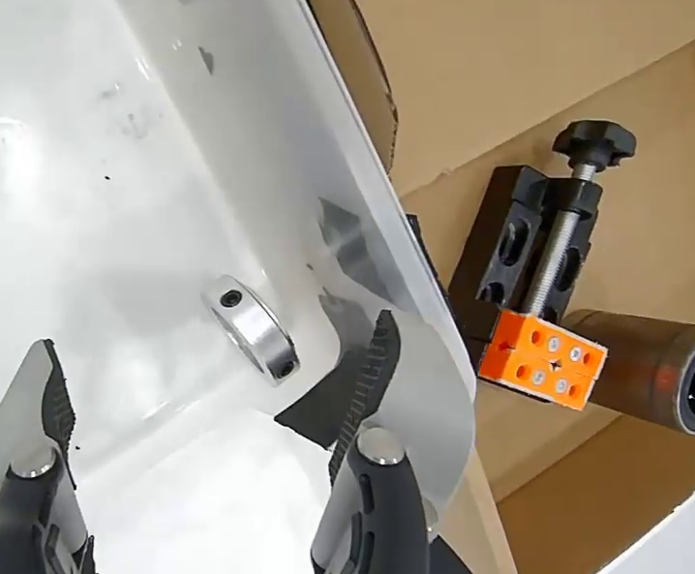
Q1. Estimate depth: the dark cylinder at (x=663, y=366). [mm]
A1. The depth is 249 mm.

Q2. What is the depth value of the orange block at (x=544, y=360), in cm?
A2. Roughly 22.9 cm from the viewpoint.

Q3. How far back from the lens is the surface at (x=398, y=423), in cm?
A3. The surface at (x=398, y=423) sits about 9.5 cm away.

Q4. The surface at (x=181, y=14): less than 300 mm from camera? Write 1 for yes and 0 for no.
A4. 1

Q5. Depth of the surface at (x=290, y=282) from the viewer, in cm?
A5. 20.8 cm, roughly.

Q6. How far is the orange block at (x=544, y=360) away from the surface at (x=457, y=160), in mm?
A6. They're about 105 mm apart.

